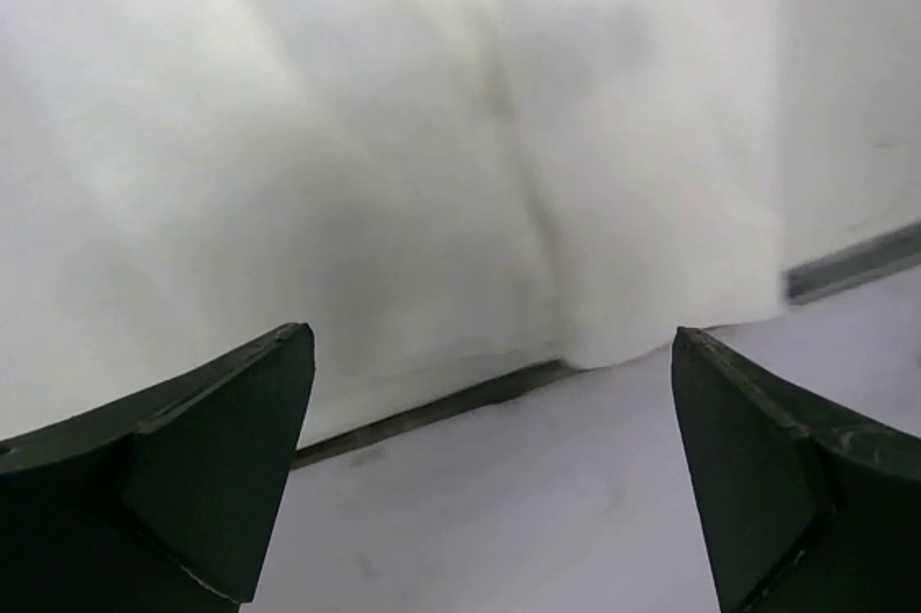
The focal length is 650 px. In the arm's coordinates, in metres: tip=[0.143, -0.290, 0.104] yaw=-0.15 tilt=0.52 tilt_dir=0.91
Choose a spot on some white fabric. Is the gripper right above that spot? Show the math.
White fabric: pixel (322, 97)
Going straight down, the gripper lands at: (430, 210)
Error right in the image ≈ -0.033 m
Error up in the image ≈ 0.042 m
Image right, in the arm's axes = (cos(yaw), sin(yaw)) = (cos(-0.15), sin(-0.15)) = (0.989, -0.149)
Image up, in the arm's axes = (-sin(yaw), cos(yaw)) = (0.149, 0.989)
Move = error right × image right + error up × image up = -0.033 × (0.989, -0.149) + 0.042 × (0.149, 0.989) = (-0.026, 0.046) m
Goal = tip + move = (0.143, -0.290) + (-0.026, 0.046) = (0.117, -0.244) m
Length of the move = √((-0.026)² + 0.046²) = 0.053 m
Lined up (within 0.02 m)? 0.053 ≥ 0.02, so no
